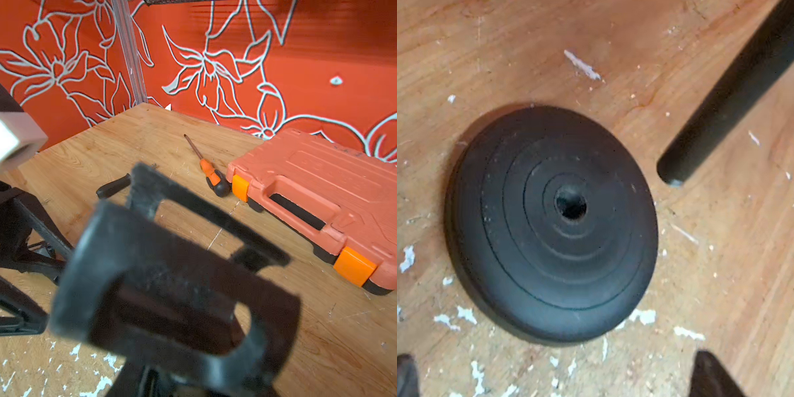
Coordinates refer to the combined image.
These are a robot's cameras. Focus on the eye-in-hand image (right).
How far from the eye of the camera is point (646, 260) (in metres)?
0.258

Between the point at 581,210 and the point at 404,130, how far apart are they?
3.87 inches

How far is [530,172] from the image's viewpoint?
0.781 feet

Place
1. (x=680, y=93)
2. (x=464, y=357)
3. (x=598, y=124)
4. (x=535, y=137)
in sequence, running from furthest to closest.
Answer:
(x=680, y=93), (x=598, y=124), (x=535, y=137), (x=464, y=357)

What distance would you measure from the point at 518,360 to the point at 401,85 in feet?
0.458

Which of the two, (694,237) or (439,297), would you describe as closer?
(439,297)

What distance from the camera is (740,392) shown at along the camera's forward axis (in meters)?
0.092

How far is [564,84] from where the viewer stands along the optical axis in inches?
11.45

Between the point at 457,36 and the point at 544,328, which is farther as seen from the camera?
the point at 457,36

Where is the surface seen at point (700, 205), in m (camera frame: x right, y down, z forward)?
(0.064, 0.001, 0.312)

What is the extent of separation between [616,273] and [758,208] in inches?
5.36

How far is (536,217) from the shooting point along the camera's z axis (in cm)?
23.2

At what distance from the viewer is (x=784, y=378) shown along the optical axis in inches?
11.79

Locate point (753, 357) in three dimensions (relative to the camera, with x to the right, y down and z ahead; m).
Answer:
(0.086, 0.079, 0.294)

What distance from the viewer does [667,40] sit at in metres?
0.350

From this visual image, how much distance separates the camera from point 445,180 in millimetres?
236
